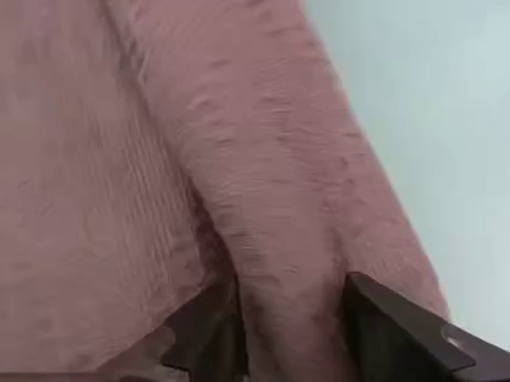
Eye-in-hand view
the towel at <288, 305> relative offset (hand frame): 0.1 cm to the left, 0.3 cm down and 0.1 cm back
